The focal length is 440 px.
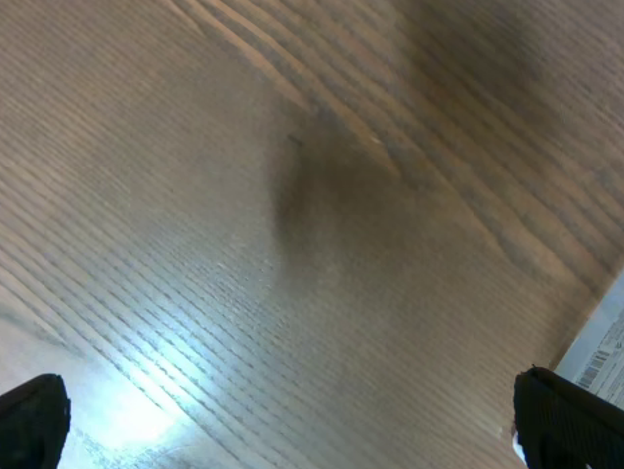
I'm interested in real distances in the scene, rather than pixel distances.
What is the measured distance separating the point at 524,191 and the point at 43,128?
10.70 inches

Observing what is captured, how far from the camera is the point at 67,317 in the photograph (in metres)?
0.23

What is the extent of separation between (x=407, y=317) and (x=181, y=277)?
0.13 metres

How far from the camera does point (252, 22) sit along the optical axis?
0.24 m

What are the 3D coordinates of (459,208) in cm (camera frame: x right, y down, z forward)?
(8.4, -1.5, 24.9)

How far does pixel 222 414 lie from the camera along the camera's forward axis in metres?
0.24

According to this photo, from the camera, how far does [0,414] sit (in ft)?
0.24

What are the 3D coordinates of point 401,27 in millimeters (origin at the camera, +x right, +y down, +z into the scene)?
(51, -118, 249)

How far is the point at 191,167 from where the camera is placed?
9.46 inches

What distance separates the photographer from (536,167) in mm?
252

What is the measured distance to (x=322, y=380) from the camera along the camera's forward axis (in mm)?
243

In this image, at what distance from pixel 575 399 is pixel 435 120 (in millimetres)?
198

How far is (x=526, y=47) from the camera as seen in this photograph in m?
0.25

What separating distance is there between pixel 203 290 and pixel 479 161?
6.78 inches

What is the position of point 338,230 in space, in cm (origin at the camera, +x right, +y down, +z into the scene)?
(1.5, -0.2, 24.5)

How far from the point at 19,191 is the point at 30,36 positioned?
0.280ft

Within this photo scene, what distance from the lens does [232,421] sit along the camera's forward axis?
0.785 ft
